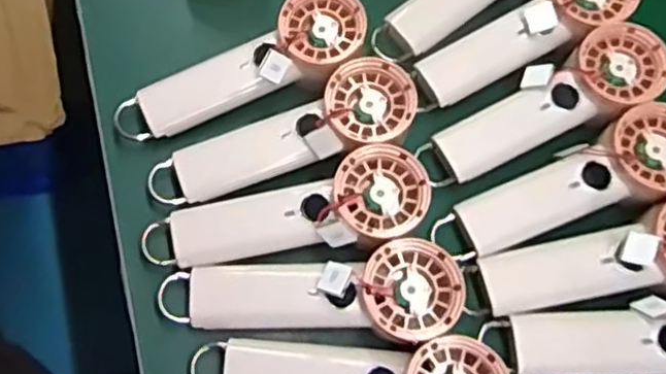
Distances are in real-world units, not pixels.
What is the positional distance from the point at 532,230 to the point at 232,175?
216 millimetres

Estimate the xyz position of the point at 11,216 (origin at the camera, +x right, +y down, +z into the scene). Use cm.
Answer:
(-58.1, 5.6, 121.5)

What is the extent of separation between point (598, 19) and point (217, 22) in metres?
0.30

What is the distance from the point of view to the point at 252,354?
1.506ft

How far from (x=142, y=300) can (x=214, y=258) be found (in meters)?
0.06

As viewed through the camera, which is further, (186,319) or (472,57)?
(472,57)

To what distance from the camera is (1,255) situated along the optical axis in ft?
4.02

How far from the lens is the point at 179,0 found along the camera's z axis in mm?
558

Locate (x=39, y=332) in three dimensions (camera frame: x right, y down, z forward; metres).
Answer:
(-0.548, 0.272, 1.277)

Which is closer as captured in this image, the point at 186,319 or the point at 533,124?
the point at 186,319

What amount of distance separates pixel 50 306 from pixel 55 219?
171mm

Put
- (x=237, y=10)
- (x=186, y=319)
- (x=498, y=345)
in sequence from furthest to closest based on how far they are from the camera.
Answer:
(x=237, y=10) > (x=498, y=345) > (x=186, y=319)

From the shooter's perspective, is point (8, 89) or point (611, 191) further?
point (8, 89)

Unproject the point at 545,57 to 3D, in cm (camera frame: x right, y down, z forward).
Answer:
(16.7, -10.4, 57.5)

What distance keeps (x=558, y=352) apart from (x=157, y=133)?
0.31 m

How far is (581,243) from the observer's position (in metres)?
0.52

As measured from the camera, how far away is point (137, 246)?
0.49 metres

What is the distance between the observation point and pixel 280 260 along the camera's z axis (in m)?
0.49

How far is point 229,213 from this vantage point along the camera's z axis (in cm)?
48.9

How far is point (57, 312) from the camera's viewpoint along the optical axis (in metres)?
1.27

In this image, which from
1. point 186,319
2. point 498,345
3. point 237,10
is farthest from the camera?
point 237,10

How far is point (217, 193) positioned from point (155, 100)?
84mm

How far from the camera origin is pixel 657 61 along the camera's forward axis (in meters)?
0.54
